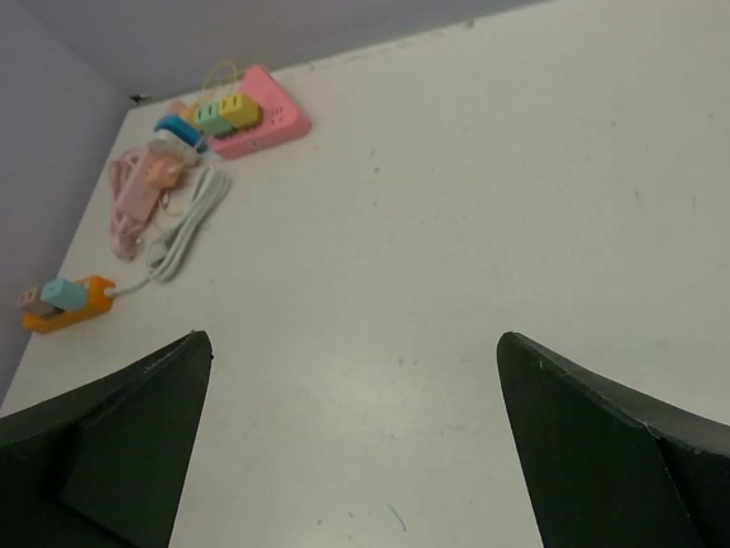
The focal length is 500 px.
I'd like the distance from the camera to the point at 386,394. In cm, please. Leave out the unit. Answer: 46
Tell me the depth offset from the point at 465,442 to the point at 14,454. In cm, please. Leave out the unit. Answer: -35
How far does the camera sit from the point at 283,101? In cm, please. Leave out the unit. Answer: 66
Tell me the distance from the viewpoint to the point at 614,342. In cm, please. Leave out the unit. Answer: 40
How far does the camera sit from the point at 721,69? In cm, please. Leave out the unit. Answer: 45
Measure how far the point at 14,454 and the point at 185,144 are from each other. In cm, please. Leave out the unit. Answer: 72
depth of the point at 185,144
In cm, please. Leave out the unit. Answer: 72
